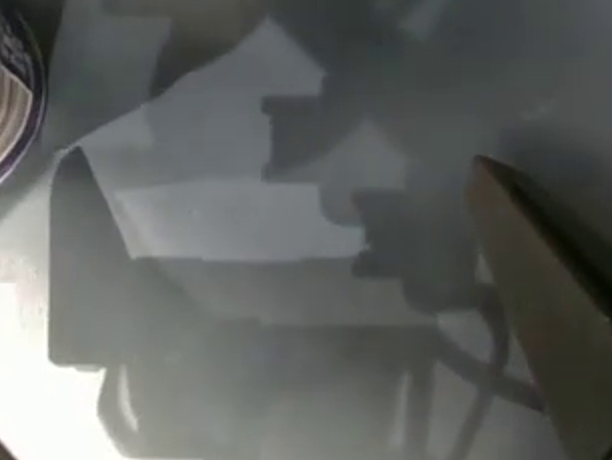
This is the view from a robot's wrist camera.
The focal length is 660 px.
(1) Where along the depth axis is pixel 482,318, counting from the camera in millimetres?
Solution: 198 mm.
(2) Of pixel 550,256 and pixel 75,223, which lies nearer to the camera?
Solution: Pixel 550,256.
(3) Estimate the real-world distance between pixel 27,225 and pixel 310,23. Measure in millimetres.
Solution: 102 mm.
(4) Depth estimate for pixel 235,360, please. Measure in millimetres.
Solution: 190 mm.
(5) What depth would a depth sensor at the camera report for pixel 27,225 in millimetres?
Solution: 180 mm.
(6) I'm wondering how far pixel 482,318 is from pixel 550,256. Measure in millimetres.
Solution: 97 mm.
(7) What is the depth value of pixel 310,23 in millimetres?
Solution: 195 mm.
